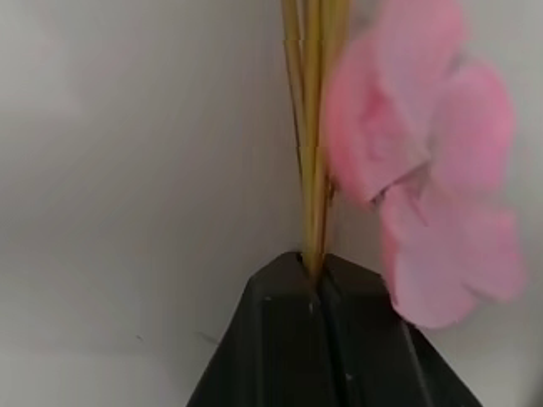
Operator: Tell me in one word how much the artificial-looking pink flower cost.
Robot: Unknown
Operator: Depth of the pink blossom at <420, 145> from the viewer? A rough figure will do.
Robot: ~3 inches
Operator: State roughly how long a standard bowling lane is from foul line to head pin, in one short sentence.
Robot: A standard bowling lane is about 18 metres (60 feet) long from the foul line to the head pin.
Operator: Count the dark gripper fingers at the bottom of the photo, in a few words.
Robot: Two gripper fingers
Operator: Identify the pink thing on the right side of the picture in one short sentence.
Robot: It is a flower with soft petals.
Operator: How much distance separates the camera from point <117, 82>? A rough figure will do.
Robot: ~4 inches
Operator: Give an estimate of the distance between the pink blossom at <420, 145> and point <9, 187>. A rough figure will do.
Robot: ~2 inches
Operator: what depth is point <129, 299> at
A rough figure will do.
Robot: ~4 inches
